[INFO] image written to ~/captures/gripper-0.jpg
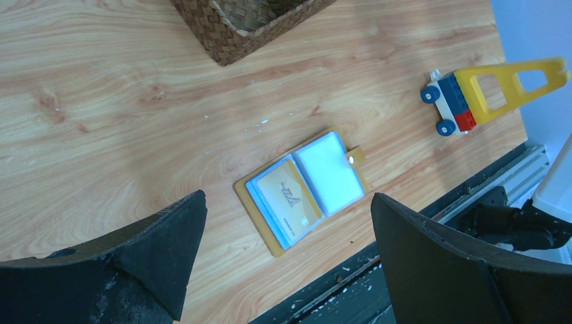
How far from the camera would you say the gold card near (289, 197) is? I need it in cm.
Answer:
35.3 cm
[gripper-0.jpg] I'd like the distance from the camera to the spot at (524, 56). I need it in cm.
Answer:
62.3 cm
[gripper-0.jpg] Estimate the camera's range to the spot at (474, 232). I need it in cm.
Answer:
50.6 cm
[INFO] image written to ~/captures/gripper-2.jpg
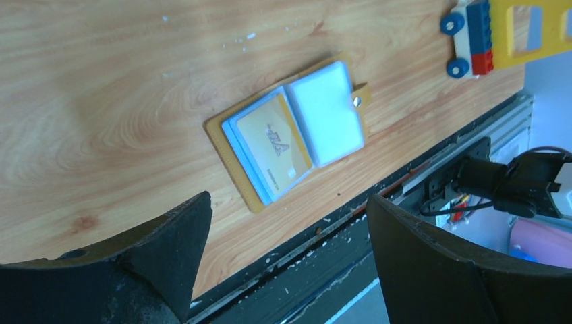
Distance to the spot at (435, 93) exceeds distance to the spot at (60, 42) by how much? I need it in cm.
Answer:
23.8 cm
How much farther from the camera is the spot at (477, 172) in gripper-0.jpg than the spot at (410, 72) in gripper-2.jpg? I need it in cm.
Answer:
16.5 cm
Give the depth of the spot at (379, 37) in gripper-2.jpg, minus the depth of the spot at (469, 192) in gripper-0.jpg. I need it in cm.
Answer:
-20.5 cm
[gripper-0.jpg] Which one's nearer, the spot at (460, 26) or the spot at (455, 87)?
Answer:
the spot at (455, 87)
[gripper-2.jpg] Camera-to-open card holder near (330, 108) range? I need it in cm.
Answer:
28.6 cm
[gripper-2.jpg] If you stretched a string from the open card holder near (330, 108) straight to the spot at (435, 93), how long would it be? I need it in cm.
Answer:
22.3 cm
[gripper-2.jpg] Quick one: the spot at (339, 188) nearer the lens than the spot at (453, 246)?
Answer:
no
